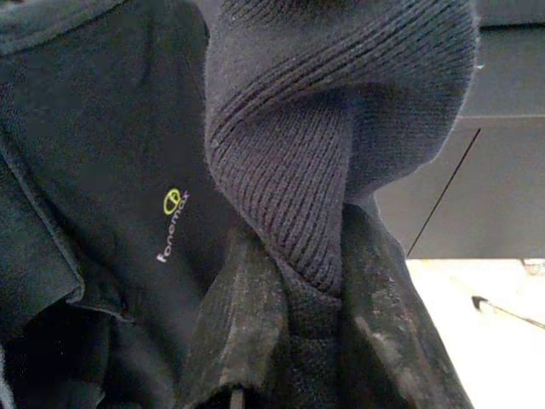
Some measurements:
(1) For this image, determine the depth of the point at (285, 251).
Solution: Approximately 61 millimetres
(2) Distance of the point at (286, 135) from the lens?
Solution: Approximately 61 millimetres
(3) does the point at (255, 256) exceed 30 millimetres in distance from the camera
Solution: Yep
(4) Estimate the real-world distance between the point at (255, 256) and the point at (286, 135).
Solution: Approximately 23 millimetres
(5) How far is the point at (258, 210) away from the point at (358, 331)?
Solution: Approximately 26 millimetres
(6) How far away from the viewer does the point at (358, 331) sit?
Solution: Approximately 55 millimetres
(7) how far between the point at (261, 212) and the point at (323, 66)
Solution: Approximately 27 millimetres
